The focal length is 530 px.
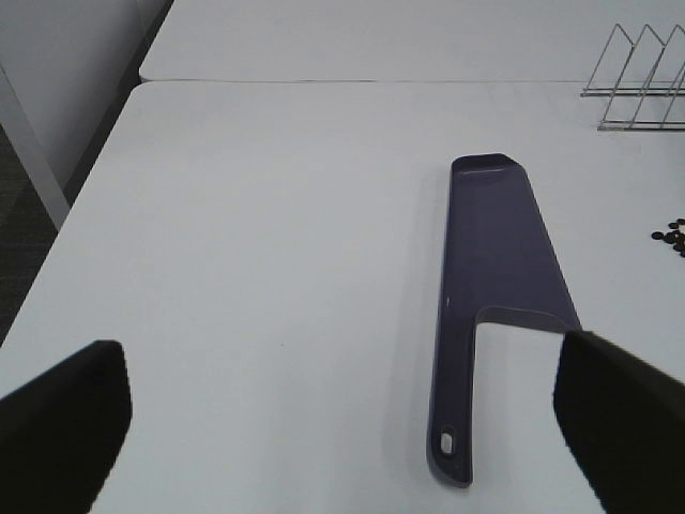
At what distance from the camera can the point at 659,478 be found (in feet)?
0.283

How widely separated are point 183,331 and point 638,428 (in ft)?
1.293

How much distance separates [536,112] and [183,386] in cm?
51.7

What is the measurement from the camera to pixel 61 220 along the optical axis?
588mm

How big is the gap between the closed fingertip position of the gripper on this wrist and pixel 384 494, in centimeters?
26.9

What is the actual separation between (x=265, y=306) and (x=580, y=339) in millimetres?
365

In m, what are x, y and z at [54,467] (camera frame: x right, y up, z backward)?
(-0.050, -0.040, -0.092)

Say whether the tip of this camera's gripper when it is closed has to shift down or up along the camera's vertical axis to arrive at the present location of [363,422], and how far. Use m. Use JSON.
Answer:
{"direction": "down", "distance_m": 0.105}

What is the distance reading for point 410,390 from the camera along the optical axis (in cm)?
40.0

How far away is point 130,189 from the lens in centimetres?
55.8

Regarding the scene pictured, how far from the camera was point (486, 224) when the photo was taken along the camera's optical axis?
1.699ft

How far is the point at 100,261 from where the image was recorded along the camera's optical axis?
491 mm

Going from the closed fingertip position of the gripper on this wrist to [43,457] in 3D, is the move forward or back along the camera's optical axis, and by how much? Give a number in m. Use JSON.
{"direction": "back", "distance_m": 0.032}

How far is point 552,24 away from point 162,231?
65.7 centimetres

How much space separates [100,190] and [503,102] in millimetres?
488

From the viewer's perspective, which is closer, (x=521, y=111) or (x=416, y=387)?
(x=416, y=387)

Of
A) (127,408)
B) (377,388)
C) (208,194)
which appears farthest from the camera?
(208,194)

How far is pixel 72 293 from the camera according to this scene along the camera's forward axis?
0.466m

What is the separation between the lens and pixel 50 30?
24.37 inches

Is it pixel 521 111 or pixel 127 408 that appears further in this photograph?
pixel 521 111

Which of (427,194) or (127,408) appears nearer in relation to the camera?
(127,408)

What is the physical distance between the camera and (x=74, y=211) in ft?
1.763

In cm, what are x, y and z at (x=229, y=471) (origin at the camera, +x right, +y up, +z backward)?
(-7.5, -16.1, -36.0)

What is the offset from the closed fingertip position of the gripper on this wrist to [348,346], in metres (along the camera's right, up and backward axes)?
(0.006, -0.059, -0.306)

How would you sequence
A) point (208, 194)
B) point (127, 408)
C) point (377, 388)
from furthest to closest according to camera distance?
1. point (208, 194)
2. point (377, 388)
3. point (127, 408)

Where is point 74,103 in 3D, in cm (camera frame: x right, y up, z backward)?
(-33.0, 16.2, -66.2)

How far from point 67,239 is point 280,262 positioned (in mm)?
208
